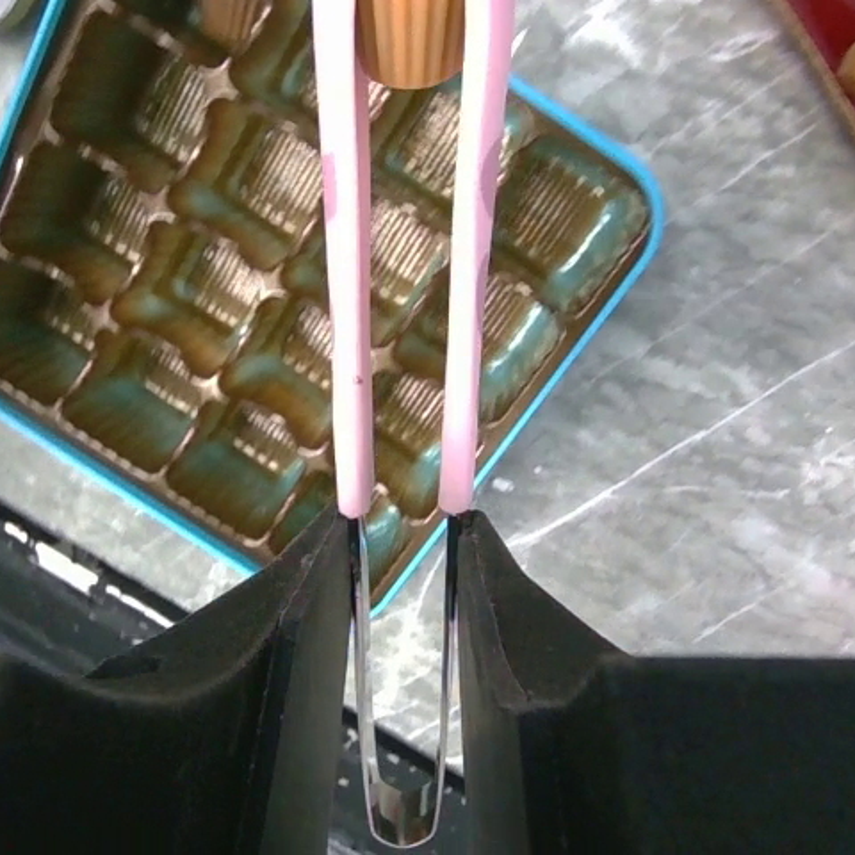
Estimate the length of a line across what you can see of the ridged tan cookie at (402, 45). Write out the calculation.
Actual size ≈ 1.4 cm
Opposite edges: (358, 45), (462, 45)
Size in the image = 462 - 358 = 104 px
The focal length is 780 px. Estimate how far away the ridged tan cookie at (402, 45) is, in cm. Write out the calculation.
Depth = focal length · actual size / size in the image = 780 · 1.4 / 104 = 10.5 cm
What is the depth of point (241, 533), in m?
0.278
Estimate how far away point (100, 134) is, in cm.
25.7
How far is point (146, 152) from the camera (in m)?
0.271
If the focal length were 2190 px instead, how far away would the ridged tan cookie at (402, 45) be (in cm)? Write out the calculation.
Depth = focal length · actual size / size in the image = 2190 · 1.4 / 104 = 29.5 cm
